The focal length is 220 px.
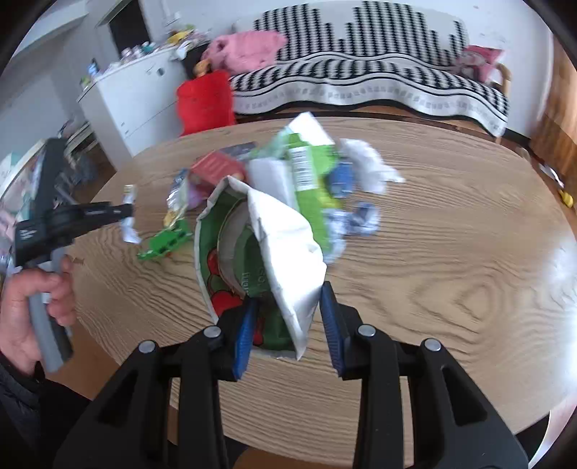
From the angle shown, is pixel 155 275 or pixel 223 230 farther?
pixel 155 275

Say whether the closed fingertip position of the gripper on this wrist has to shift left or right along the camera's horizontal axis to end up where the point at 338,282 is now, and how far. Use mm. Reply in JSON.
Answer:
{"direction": "right", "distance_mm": 44}

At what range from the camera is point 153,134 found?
1180 mm

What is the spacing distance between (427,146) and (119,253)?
1.824ft

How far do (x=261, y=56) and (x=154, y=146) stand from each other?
91.2cm

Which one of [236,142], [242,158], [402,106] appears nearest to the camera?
[242,158]

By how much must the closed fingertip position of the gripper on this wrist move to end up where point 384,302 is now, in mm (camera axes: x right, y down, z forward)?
(83, 22, 46)

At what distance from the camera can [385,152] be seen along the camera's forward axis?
0.313 m

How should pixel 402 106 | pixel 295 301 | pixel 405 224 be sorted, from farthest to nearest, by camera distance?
pixel 402 106 > pixel 405 224 > pixel 295 301

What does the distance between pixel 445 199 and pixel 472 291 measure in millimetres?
130

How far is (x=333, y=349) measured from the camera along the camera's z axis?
2.91 inches

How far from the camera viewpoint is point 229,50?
2.889 ft

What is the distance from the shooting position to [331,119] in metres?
0.421

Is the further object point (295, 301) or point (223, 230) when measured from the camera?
point (223, 230)

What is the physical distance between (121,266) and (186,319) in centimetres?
17.0

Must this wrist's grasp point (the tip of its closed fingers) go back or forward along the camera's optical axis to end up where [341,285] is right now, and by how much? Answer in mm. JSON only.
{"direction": "forward", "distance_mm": 65}

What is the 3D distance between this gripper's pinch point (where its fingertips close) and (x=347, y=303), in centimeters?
7.6

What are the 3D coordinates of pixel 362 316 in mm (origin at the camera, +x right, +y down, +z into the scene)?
(62, 68, 172)

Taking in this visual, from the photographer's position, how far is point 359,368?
6.2 cm

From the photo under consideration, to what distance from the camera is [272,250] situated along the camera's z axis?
0.083 m

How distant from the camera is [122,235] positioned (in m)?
0.315

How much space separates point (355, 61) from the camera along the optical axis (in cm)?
78.8

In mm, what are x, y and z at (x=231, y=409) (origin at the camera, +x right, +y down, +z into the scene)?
(-48, 143, 138)

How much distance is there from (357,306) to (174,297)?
19.1 centimetres

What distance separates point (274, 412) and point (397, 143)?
16.14 inches

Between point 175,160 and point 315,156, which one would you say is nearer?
point 315,156

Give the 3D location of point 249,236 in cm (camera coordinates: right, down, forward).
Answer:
(-1.8, 0.0, 9.9)
